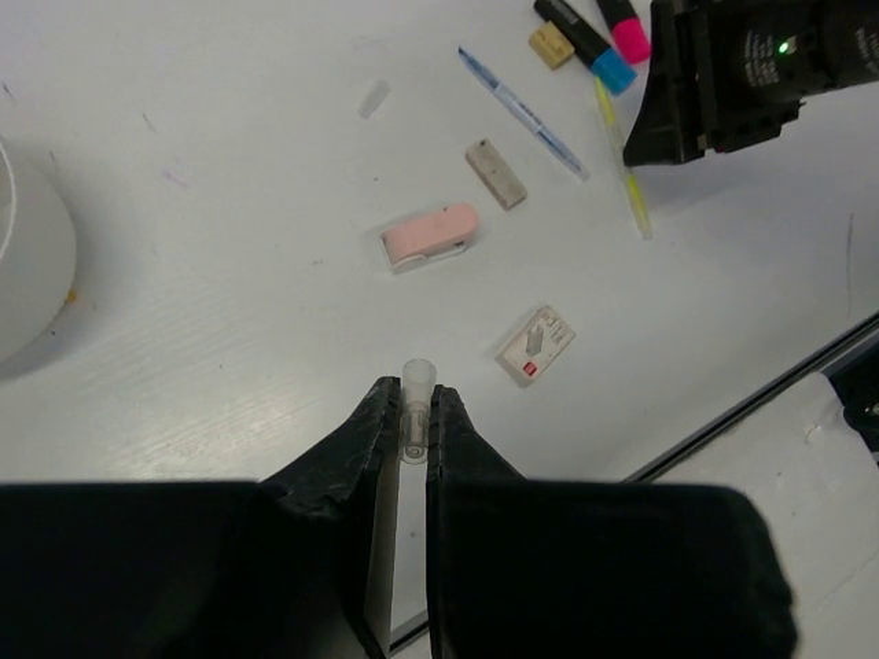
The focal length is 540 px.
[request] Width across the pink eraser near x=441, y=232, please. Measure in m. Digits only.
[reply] 0.029
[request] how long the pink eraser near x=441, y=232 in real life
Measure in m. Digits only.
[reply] 0.065
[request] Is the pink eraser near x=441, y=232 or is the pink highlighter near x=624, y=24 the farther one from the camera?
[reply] pink highlighter
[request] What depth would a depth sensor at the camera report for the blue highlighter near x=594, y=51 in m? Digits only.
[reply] 0.444
